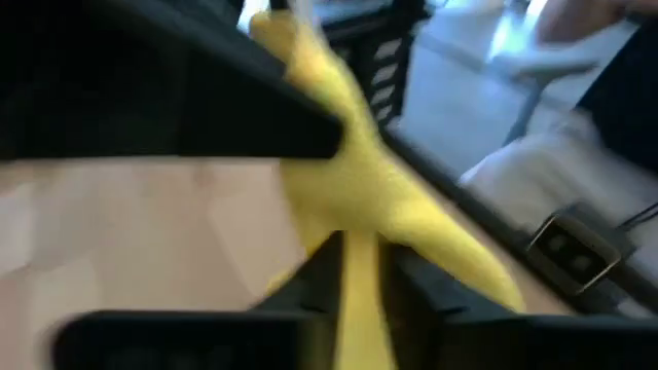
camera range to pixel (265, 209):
31 cm
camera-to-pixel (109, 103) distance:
7 cm
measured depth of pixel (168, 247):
28 cm
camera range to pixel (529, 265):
26 cm
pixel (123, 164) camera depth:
36 cm
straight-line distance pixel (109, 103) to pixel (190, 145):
2 cm
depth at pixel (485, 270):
9 cm
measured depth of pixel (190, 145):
7 cm
